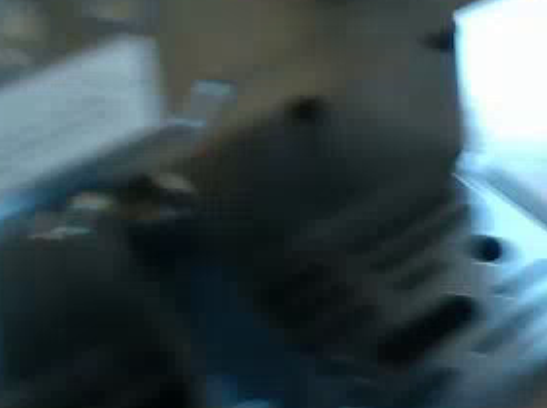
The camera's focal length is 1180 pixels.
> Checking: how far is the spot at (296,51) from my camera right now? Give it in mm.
The spot at (296,51) is at a depth of 297 mm.
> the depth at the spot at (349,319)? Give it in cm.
The spot at (349,319) sits 48 cm from the camera.
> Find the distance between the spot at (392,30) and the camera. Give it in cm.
Along the camera's viewing axis, the spot at (392,30) is 32 cm out.
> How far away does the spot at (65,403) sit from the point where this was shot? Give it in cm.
The spot at (65,403) appears at a camera distance of 45 cm.
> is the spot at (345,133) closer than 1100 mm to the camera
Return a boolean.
true
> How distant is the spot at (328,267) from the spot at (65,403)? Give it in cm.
The spot at (65,403) and the spot at (328,267) are 12 cm apart.
